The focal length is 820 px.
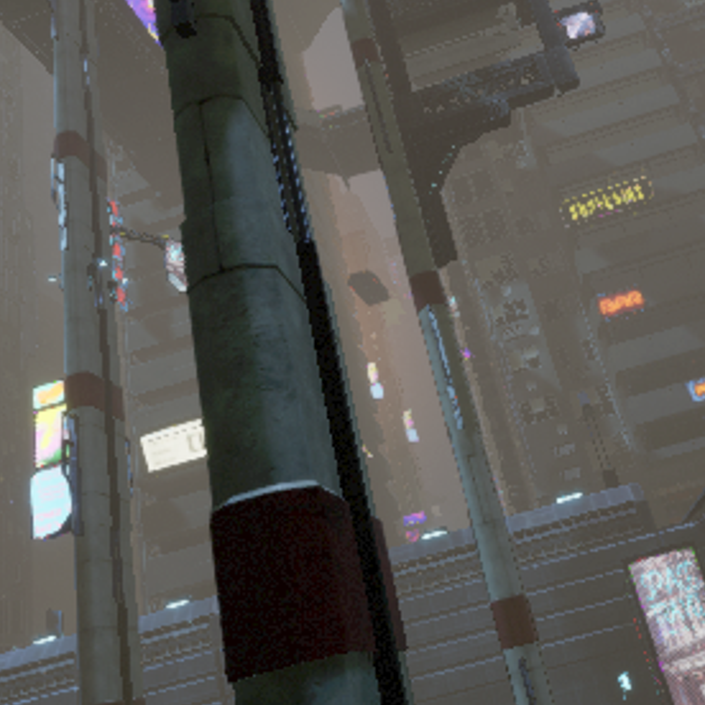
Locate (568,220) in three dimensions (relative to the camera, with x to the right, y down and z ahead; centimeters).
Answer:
(1270, -779, 4624)

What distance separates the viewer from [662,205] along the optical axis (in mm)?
45576

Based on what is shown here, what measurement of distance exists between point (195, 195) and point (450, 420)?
15.8 m

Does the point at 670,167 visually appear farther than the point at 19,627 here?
No

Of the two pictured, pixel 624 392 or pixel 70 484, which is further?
pixel 624 392

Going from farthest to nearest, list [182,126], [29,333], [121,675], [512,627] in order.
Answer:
[29,333]
[121,675]
[512,627]
[182,126]

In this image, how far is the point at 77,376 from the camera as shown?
988 inches

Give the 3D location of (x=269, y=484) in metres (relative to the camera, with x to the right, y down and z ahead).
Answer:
(-0.55, 0.88, 5.82)

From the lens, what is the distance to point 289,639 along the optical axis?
5417mm

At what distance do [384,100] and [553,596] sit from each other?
19.5 meters

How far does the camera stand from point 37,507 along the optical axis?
2493cm

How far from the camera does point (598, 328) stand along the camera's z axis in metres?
45.1

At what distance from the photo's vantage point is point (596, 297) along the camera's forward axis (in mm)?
44513

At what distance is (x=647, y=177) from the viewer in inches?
1798

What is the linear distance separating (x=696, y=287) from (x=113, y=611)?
3384 cm

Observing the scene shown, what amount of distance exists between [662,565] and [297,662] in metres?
28.8

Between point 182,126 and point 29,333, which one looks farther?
point 29,333

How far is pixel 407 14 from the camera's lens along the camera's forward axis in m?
30.4

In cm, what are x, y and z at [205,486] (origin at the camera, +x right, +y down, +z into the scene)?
(-859, 782, 5108)

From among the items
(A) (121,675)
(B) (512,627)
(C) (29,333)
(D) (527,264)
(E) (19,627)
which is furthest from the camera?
(C) (29,333)

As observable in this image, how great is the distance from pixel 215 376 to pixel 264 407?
477 millimetres

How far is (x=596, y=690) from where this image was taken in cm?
3038

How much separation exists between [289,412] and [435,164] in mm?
20708
